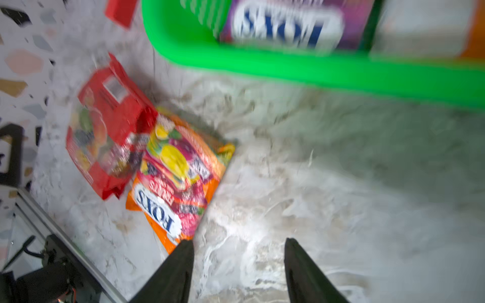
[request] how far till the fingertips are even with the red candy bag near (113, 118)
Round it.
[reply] 0.17 meters
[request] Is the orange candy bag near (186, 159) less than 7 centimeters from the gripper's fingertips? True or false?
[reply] false
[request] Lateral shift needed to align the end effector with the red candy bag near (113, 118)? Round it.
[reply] left 0.18 meters
